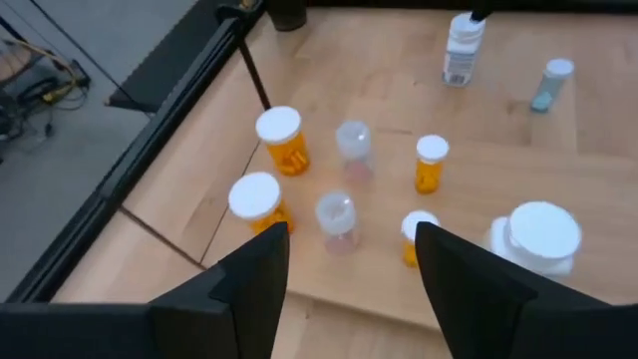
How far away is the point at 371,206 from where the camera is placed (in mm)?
323

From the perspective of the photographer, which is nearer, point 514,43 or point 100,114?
point 514,43

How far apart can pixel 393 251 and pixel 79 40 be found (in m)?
3.276

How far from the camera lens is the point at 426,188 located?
31.4cm

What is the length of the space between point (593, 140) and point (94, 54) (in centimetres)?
303.1

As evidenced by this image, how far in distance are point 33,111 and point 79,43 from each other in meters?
0.780

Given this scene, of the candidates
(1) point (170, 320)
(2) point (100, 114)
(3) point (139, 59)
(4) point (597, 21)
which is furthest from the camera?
(3) point (139, 59)

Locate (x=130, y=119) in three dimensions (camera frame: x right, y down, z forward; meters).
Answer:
(-1.125, -0.372, 1.884)

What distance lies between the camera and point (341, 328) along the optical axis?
0.308 metres

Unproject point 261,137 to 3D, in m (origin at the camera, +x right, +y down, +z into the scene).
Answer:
(-0.057, -0.043, 0.310)

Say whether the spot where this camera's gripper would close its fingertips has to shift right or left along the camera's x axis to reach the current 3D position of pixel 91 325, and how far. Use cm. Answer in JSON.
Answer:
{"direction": "left", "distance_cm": 3.6}

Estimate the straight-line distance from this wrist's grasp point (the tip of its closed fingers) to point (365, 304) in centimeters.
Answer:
18.5

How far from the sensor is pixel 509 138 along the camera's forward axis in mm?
393

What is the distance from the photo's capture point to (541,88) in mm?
385

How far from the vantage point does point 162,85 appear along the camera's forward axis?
6.802ft

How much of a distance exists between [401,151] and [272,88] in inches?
10.37

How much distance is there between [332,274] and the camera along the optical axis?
292 millimetres

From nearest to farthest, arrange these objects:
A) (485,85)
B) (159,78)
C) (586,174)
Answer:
(586,174) → (485,85) → (159,78)

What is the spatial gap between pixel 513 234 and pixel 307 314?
0.204 metres

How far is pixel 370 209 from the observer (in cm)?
32.1

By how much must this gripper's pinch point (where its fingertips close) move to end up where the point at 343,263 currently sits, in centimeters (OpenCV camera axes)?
(1.0, 5.5, 18.6)

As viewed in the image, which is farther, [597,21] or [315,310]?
[597,21]

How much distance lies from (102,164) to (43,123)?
709mm

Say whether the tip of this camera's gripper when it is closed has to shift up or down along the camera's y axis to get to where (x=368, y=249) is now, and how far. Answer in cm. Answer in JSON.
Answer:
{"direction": "down", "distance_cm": 4.3}

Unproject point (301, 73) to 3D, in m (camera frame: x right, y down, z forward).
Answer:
(-0.033, -0.179, 0.530)

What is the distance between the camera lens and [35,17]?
2.608 metres

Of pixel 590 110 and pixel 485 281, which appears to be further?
pixel 590 110
